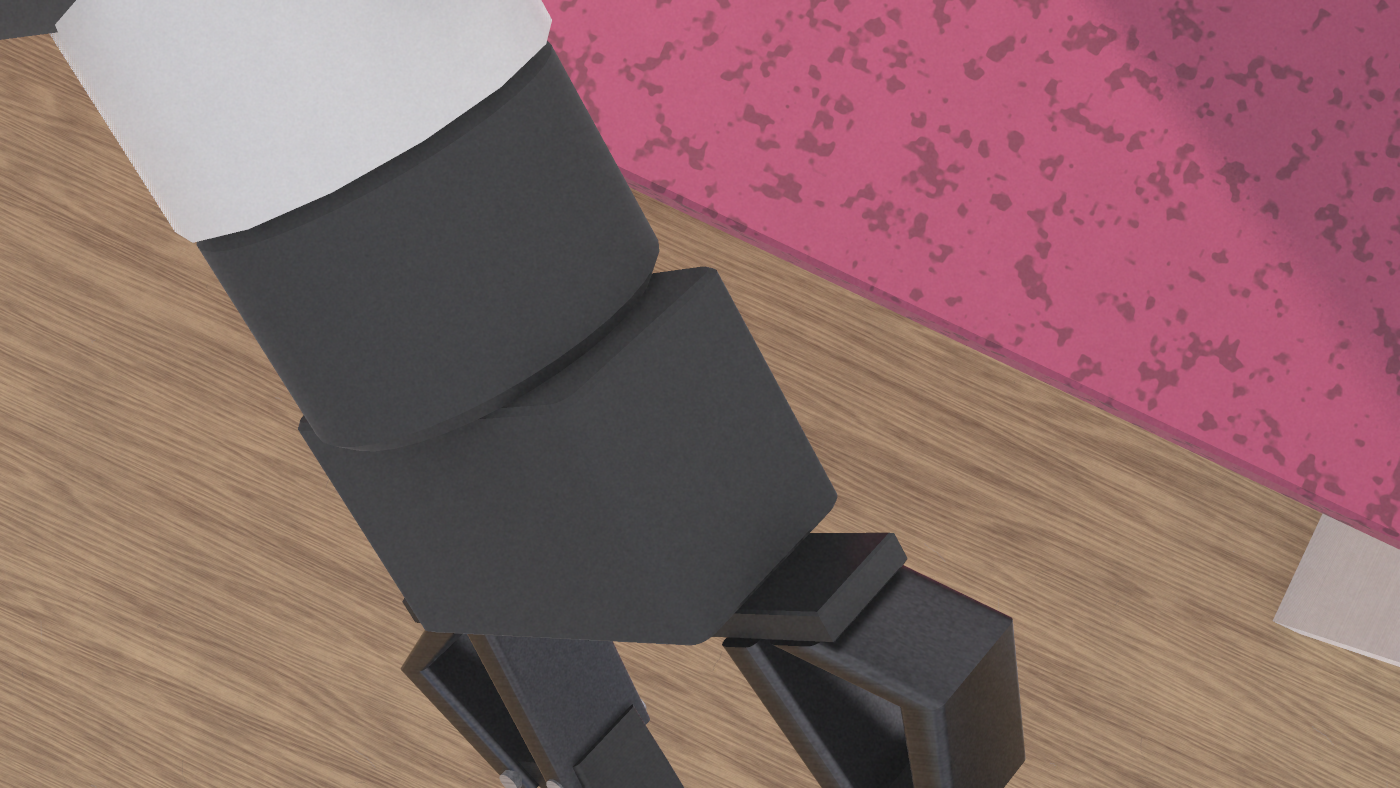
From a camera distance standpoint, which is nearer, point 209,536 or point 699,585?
point 699,585

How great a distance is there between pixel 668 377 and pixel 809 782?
1.207m

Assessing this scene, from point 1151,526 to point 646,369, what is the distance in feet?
4.021

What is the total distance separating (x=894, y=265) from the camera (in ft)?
2.243

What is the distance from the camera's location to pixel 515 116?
343mm

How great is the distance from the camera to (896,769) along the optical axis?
0.374 meters

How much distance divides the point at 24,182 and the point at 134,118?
1.258 meters

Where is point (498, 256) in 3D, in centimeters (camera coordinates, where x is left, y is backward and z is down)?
(3.0, -34.1, -2.1)

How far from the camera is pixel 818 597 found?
350mm

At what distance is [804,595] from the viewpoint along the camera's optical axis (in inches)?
13.90

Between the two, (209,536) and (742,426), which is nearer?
(742,426)

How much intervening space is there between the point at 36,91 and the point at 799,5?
979 millimetres

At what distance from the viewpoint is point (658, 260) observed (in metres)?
1.533

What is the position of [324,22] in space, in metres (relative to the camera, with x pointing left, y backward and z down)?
(0.054, -0.324, -0.053)

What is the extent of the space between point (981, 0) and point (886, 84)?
0.038 meters

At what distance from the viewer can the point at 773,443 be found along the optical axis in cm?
36.5

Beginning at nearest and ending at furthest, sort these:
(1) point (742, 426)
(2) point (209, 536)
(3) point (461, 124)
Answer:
(3) point (461, 124) → (1) point (742, 426) → (2) point (209, 536)

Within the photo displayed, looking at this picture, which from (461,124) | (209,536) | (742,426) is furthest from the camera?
(209,536)

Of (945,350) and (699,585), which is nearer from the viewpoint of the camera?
(699,585)

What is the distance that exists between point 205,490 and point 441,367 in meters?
1.224

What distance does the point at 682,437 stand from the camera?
0.352 m

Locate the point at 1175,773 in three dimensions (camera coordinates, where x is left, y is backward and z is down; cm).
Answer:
(-32.0, -152.7, 25.5)

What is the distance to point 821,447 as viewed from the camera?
1531mm
